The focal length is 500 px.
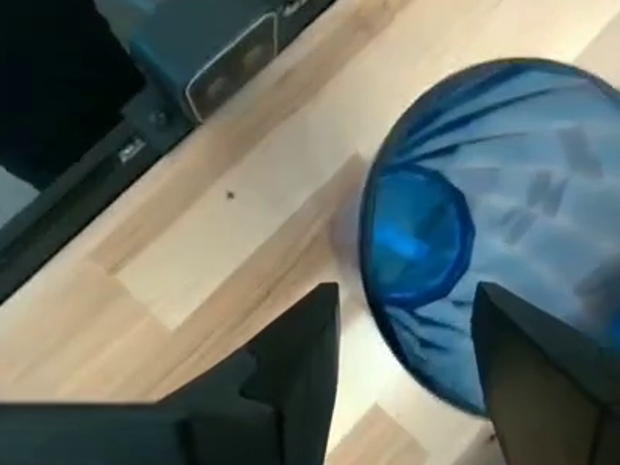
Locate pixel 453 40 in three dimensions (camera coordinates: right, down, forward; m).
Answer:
(0.064, -0.085, 0.215)

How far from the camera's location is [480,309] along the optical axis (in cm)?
9.5

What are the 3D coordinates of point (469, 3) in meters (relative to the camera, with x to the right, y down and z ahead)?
(0.071, -0.102, 0.215)

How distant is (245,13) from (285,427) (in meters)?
0.13

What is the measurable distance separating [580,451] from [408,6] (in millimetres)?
197

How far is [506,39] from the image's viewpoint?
0.714 ft

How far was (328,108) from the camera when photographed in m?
0.21

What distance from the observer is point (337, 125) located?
0.21m

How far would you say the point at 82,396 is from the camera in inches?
7.97

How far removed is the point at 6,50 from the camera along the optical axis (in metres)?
0.19

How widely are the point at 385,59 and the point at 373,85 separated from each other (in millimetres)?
13

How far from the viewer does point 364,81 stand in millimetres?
211

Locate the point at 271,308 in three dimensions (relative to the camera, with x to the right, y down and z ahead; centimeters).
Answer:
(-1.5, 3.1, 20.9)

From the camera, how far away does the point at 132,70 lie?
0.646ft

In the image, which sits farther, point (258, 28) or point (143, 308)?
point (143, 308)

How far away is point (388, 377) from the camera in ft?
0.70

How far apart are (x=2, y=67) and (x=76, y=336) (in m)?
0.10

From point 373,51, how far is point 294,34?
34 millimetres

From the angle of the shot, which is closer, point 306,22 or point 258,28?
point 258,28

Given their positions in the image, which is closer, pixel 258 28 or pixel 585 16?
pixel 258 28

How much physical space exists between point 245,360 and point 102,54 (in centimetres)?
16.6
